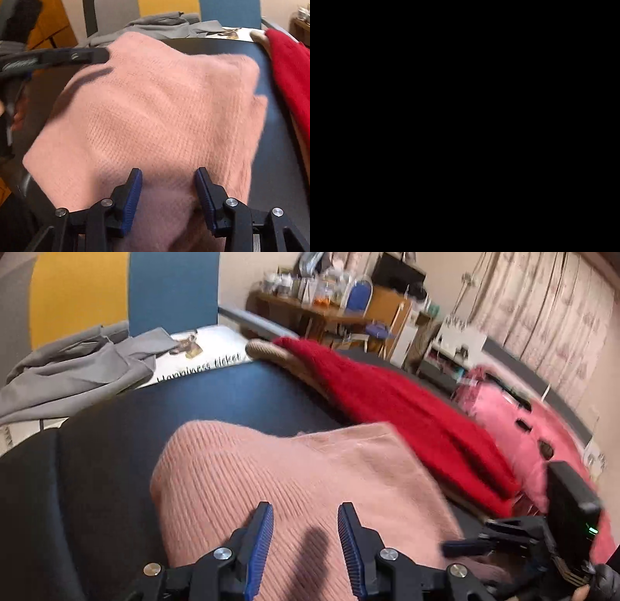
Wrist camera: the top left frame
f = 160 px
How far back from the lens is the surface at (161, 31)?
Close to 74.4 cm.
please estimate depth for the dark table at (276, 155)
15.2 cm from the camera.
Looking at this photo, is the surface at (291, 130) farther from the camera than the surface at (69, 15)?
no
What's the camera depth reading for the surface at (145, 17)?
I'd say 80.9 cm.
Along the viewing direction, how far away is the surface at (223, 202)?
The depth is 7.4 cm.
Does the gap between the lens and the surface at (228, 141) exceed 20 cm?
no
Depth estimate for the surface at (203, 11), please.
Approximately 74.1 cm.
